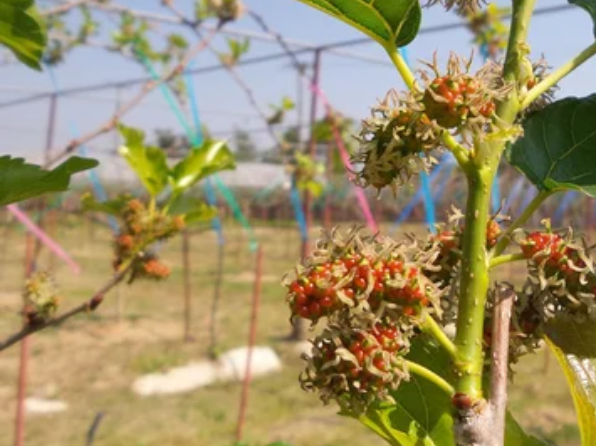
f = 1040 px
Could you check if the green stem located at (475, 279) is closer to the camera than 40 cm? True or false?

true

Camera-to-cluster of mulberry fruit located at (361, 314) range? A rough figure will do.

about 29 cm

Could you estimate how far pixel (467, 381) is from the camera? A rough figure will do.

about 30 cm

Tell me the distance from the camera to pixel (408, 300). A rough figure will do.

about 30 cm

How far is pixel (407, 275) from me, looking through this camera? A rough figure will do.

about 30 cm

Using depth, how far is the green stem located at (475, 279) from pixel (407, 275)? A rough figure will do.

about 2 cm

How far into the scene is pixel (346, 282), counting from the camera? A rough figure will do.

about 29 cm

